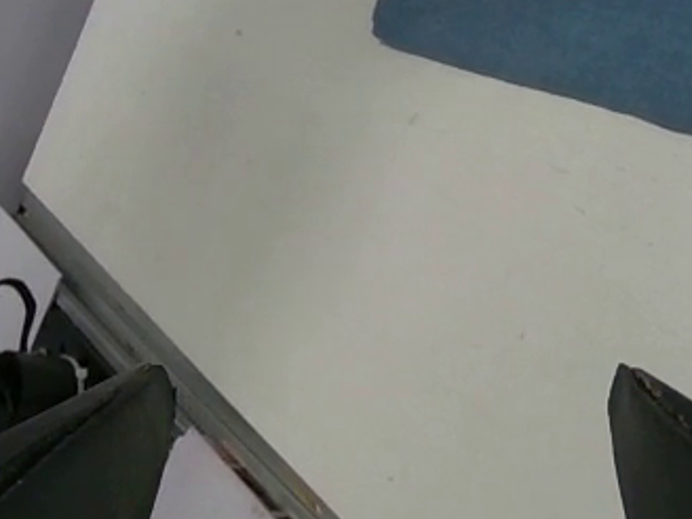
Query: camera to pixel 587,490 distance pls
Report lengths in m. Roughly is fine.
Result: 0.33 meters
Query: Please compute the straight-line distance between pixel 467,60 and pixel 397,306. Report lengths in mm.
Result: 134 millimeters
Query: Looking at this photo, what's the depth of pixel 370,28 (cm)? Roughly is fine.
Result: 50 centimeters
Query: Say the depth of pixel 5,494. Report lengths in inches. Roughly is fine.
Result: 4 inches
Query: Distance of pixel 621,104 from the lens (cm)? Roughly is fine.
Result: 36 centimeters
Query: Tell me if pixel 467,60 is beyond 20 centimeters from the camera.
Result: yes
